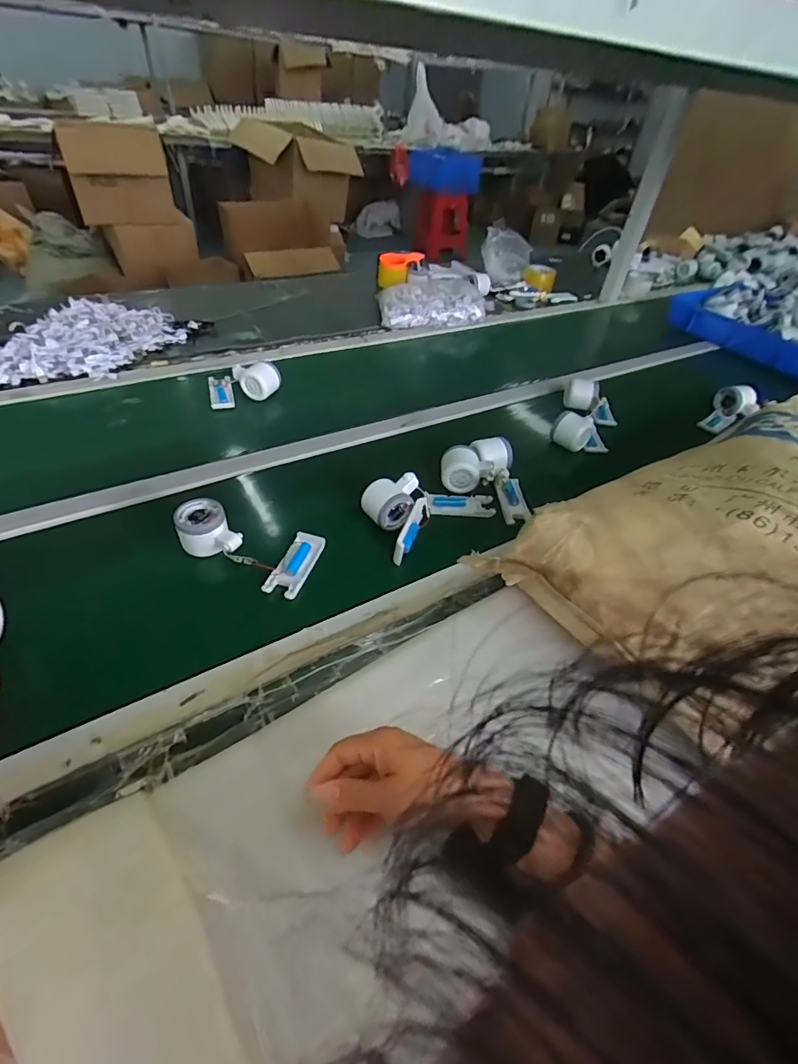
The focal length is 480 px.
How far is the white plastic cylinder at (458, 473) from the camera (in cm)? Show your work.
Edge pixels: (460, 445), (460, 494)
Real span ≈ 7.6 cm
Span in pixels = 494 - 445 = 49 px
Distance = focal length * real span / span in pixels = 480 * 7.6 / 49 = 74.4 cm
